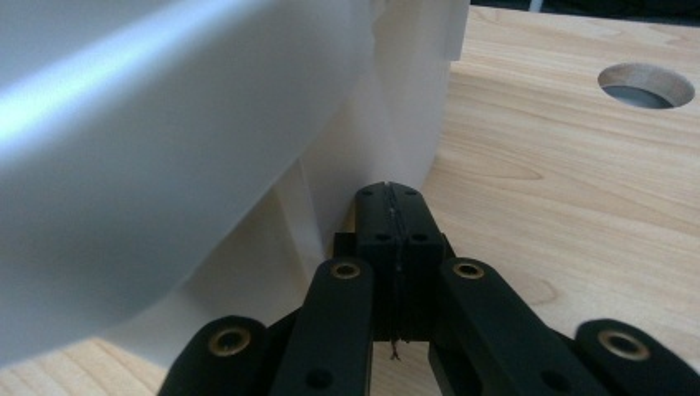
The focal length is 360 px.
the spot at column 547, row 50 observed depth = 26.1 cm
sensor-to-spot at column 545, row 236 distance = 16.2 cm
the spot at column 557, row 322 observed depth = 13.7 cm
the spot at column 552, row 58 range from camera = 25.3 cm
